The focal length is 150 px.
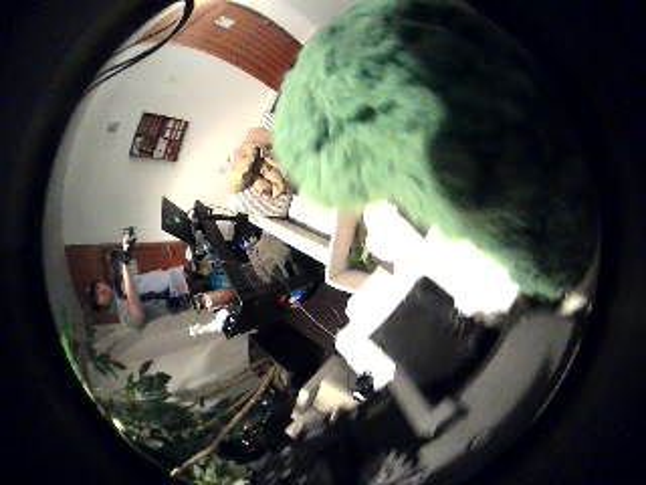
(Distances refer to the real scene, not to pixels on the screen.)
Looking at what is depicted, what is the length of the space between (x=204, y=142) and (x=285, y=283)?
7.122ft

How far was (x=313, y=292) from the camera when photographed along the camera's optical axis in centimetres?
136.0

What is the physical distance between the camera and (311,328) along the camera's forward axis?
1.365 metres

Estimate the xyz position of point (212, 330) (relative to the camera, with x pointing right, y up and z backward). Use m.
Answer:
(-0.616, -0.531, -0.677)

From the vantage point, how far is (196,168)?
5.264 ft

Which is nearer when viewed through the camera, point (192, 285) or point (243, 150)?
point (243, 150)

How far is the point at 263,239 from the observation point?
1.252 meters

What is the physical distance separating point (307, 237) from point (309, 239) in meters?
0.031

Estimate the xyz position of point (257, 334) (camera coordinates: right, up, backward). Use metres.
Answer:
(-0.607, -0.936, -1.270)

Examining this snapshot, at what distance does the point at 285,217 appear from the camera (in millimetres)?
1087

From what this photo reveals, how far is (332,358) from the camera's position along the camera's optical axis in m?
1.095

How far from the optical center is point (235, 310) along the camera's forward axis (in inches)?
25.02

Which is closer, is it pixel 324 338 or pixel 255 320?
pixel 255 320

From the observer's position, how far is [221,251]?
80.0 cm

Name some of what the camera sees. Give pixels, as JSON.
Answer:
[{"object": "fuzzy green plush toy", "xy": [435, 132]}, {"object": "plant", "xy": [152, 405]}]

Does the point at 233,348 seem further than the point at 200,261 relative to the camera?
Yes

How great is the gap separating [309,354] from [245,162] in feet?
5.348

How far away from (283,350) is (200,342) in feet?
4.221
